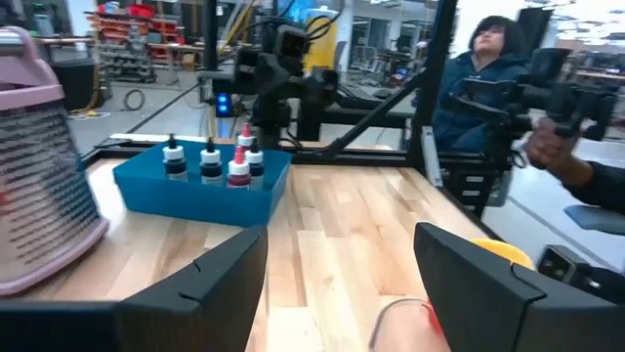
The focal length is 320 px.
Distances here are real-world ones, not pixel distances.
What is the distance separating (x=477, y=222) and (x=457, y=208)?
0.165 ft

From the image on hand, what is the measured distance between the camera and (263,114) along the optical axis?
676 millimetres

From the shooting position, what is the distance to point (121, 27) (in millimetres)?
4463

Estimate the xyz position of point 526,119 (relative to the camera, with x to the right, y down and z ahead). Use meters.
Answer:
(0.514, -0.144, 0.762)

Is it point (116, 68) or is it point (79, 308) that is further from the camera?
point (116, 68)

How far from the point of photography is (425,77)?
2.315 feet

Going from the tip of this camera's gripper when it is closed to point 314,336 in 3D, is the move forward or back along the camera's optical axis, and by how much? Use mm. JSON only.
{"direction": "forward", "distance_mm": 207}

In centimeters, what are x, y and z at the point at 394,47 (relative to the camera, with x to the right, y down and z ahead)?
(110.3, -184.1, 441.5)

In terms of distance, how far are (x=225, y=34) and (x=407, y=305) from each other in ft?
3.466

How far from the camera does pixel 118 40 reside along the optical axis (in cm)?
450.9

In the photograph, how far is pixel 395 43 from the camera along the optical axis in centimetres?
439.4

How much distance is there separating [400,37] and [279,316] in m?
4.712

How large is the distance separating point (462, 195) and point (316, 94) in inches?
20.49

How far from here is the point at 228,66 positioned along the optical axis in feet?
3.754

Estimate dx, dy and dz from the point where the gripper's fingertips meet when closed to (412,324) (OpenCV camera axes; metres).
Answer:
(0.095, 0.138, 0.232)

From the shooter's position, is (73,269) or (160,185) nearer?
(73,269)

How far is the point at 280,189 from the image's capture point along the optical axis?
0.545 metres

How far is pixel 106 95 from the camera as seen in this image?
432.8cm

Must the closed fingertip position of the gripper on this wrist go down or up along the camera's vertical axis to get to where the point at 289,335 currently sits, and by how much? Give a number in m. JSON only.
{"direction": "down", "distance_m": 0.138}

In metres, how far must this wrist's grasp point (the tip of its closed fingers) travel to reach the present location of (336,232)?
0.395

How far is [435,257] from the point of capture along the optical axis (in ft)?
0.305

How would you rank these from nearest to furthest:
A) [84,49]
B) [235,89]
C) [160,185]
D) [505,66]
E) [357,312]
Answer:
1. [357,312]
2. [160,185]
3. [235,89]
4. [505,66]
5. [84,49]

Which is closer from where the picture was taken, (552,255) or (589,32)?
(552,255)

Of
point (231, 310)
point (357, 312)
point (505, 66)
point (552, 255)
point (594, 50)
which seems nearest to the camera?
point (231, 310)

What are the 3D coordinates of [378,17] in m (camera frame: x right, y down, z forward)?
(0.852, -2.184, 4.249)

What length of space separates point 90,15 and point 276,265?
17.986ft

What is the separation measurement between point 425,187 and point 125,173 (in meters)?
0.577
